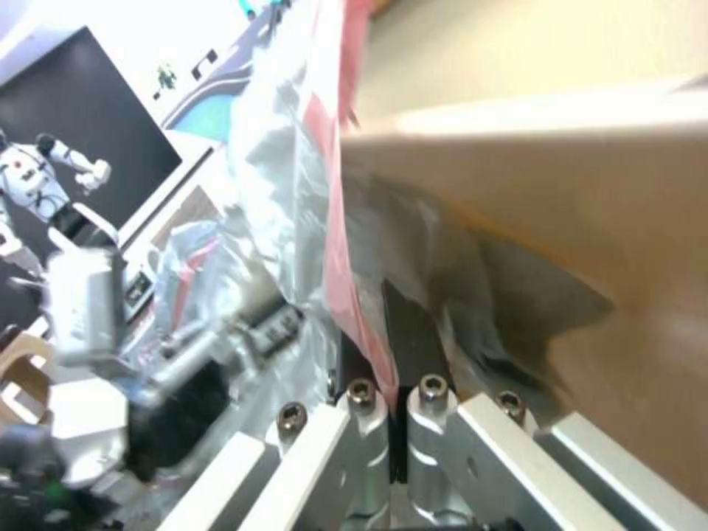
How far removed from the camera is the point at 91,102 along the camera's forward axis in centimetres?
404.9

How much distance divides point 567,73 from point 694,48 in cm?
8.8

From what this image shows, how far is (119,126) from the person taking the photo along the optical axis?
4.19m

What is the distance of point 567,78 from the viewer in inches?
13.42

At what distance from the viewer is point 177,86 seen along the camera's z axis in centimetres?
435.1

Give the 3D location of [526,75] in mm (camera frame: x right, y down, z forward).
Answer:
(177, -146, 358)

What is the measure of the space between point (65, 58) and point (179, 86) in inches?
45.56

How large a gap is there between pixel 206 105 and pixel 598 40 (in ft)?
15.24

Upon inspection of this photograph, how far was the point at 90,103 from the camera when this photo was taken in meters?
4.04

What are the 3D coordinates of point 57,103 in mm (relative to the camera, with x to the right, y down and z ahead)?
(-3248, -1352, 3883)

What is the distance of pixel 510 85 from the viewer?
37.3 cm

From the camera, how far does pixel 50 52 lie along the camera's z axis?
3.87 m

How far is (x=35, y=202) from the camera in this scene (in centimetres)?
190.5

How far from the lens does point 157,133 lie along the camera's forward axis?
14.493 ft

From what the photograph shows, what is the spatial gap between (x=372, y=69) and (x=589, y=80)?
0.24m

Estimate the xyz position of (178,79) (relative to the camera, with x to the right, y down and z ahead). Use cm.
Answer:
(-214.7, -173.2, 434.3)

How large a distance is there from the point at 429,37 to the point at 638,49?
18.9cm

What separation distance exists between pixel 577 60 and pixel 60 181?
8.715 ft

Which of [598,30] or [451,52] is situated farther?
[451,52]
